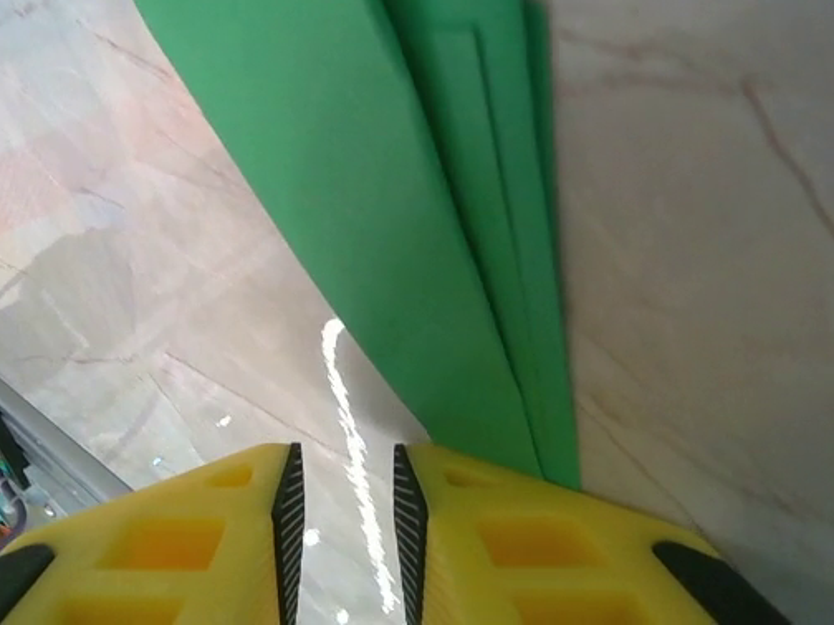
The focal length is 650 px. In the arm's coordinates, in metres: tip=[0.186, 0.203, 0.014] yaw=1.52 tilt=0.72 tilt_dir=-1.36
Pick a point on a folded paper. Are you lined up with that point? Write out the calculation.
Folded paper: at (315, 80)
Where the gripper would land if it went straight down: (383, 439)
Gap right in the image ~ -0.007 m
Gap up in the image ~ 0.057 m
Image right, in the arm's axes = (cos(yaw), sin(yaw)) = (cos(1.52), sin(1.52)) = (0.051, 0.999)
Image up, in the arm's axes = (-sin(yaw), cos(yaw)) = (-0.999, 0.051)
Move = gap right * image right + gap up * image up = -0.007 * (0.051, 0.999) + 0.057 * (-0.999, 0.051) = (-0.057, -0.004) m
Target = tip + move = (0.186, 0.203) + (-0.057, -0.004) = (0.129, 0.199) m
Distance to move = sqrt((-0.057)**2 + (-0.004)**2) = 0.057 m
Lined up (within 0.02 m)? 0.057 >= 0.02, so no
